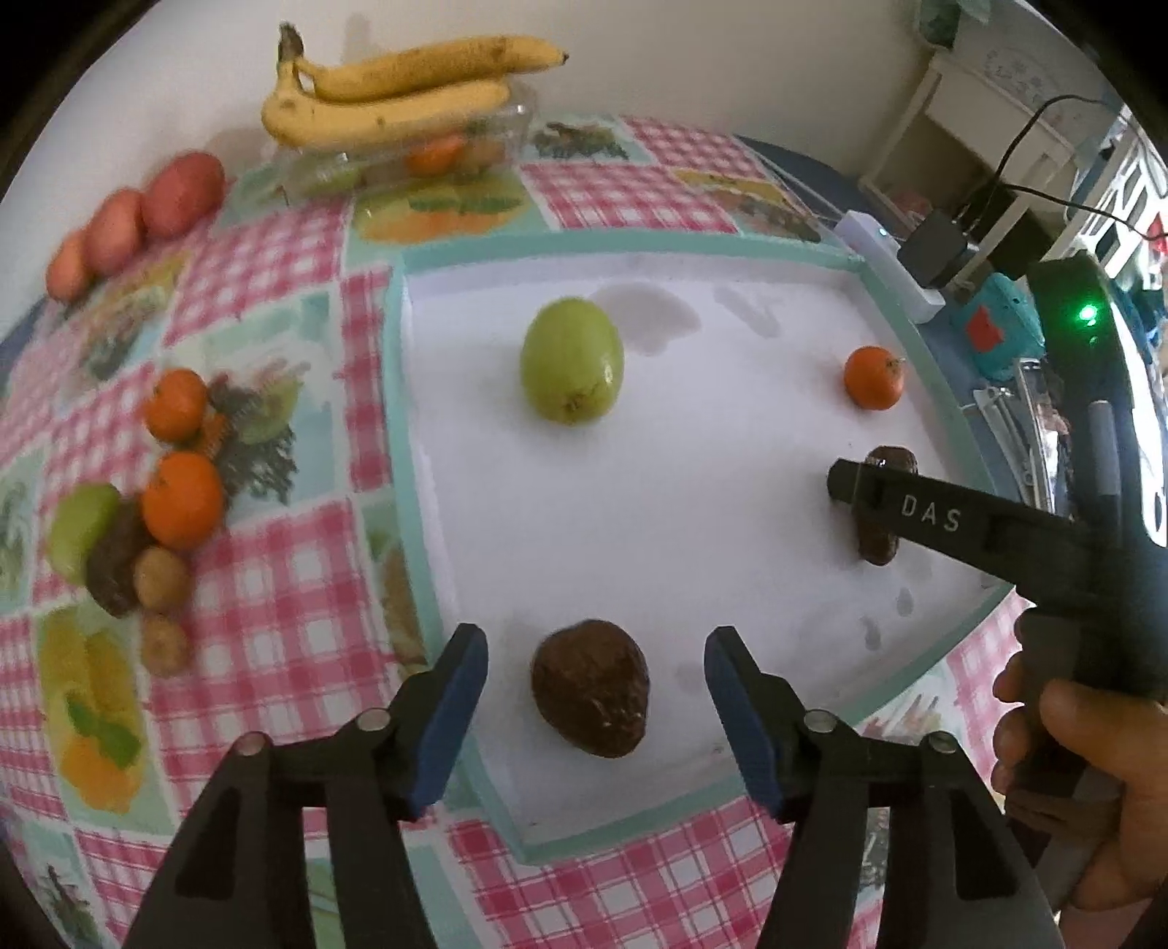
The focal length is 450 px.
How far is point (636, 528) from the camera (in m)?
0.166
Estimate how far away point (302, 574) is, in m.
0.140
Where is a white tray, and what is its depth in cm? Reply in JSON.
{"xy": [658, 526], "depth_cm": 16.7}
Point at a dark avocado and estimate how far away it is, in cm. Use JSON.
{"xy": [590, 688], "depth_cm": 11.7}
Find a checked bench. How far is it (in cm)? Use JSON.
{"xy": [278, 585], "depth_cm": 13.7}
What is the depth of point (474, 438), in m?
0.166
